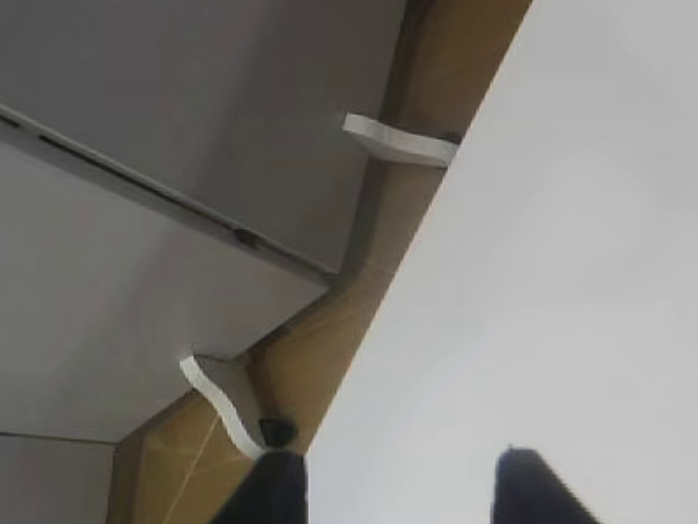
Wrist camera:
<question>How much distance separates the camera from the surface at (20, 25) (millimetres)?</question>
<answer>Estimated at 733 millimetres.</answer>
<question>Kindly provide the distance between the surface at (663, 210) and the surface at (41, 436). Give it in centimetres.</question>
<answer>Around 100.2 centimetres, point to point.</answer>
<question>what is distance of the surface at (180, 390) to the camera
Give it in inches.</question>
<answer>About 47.9 inches from the camera.</answer>
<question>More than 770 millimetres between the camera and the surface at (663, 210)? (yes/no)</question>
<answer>no</answer>
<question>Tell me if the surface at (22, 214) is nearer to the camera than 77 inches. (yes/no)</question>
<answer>yes</answer>
